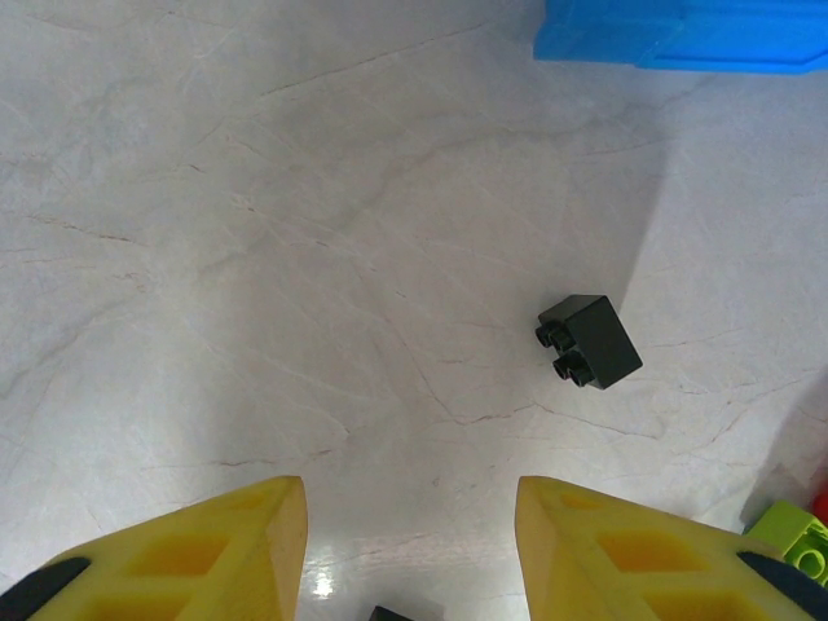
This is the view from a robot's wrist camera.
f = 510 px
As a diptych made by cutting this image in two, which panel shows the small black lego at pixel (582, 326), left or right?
right
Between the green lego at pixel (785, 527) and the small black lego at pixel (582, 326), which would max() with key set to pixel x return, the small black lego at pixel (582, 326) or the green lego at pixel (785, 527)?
the green lego
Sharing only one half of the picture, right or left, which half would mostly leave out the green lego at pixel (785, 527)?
left
